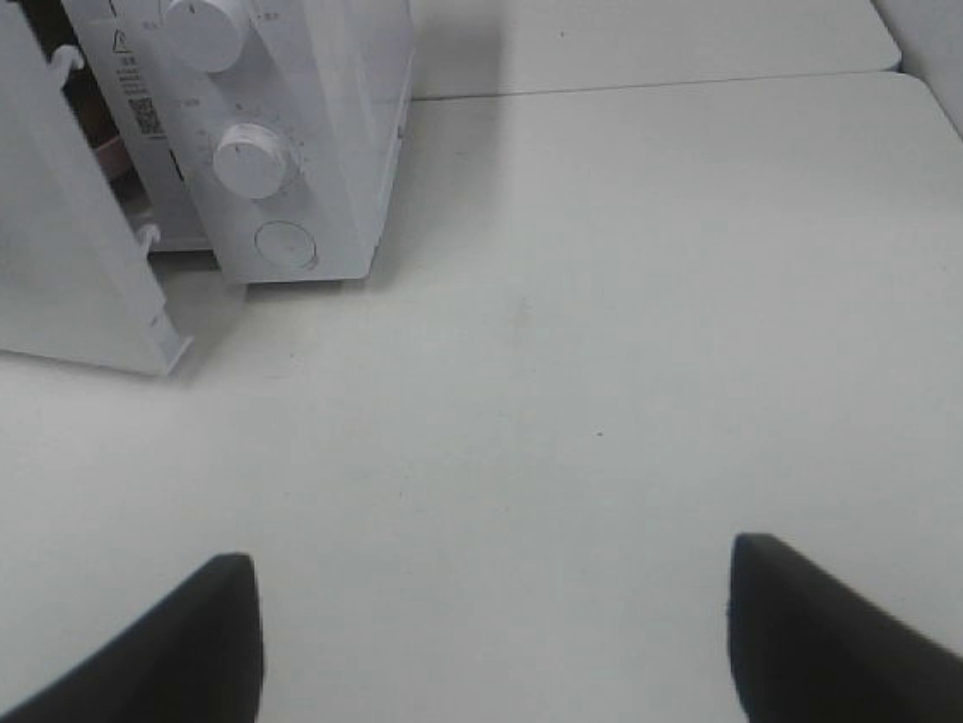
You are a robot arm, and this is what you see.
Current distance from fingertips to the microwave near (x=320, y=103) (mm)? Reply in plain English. I estimate 378mm.
